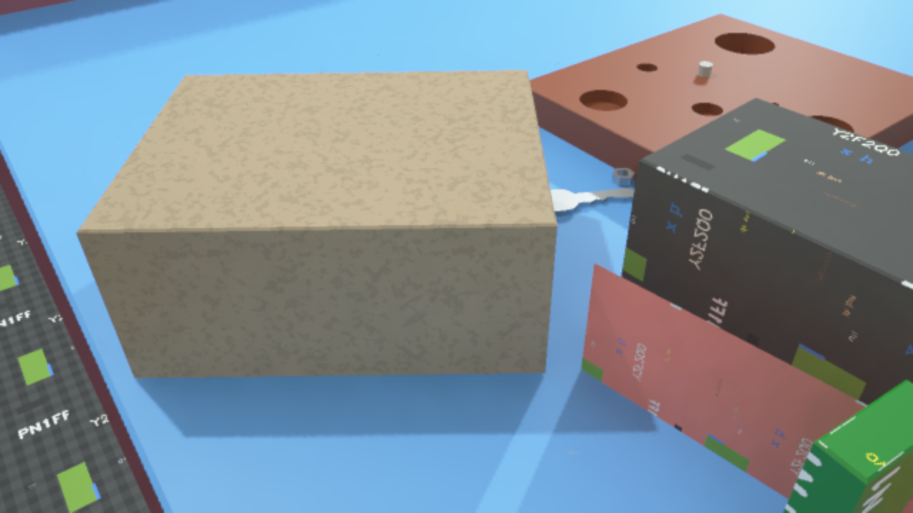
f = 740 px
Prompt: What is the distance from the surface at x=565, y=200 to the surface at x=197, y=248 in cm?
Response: 18.1

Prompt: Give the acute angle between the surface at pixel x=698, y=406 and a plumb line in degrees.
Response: 0

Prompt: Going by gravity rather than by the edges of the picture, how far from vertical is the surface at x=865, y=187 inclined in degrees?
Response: 90

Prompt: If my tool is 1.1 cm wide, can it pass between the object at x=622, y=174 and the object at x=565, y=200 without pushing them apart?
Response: Nope.

